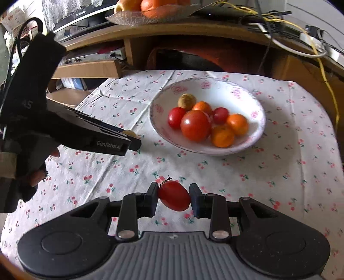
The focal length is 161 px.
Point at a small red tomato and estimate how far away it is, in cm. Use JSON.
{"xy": [175, 195], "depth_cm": 13.0}
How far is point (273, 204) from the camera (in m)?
0.168
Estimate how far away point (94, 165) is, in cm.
23.0
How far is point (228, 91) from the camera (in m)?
0.277
